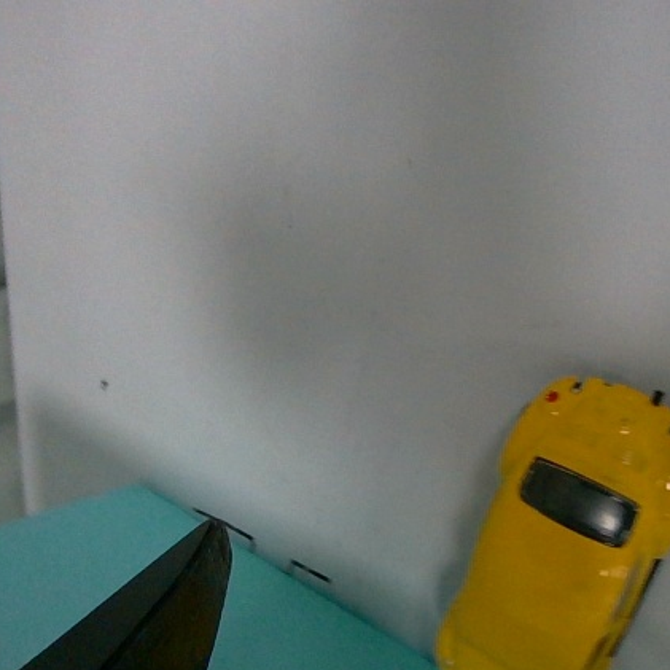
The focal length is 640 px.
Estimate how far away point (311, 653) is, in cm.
20.3
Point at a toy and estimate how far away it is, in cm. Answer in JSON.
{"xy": [600, 462], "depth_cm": 14.2}
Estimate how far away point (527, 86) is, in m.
0.16
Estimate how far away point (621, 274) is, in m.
0.16
